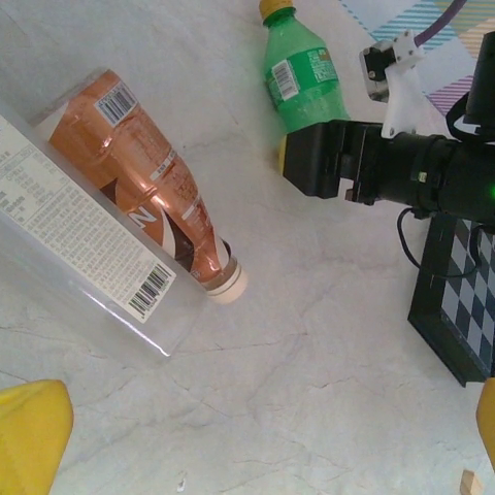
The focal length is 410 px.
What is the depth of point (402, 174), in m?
0.30
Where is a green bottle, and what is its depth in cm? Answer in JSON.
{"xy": [302, 77], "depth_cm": 35.0}
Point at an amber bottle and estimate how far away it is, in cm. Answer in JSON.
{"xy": [143, 180], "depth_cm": 22.1}
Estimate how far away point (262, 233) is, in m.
0.35
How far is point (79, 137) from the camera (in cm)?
20.1
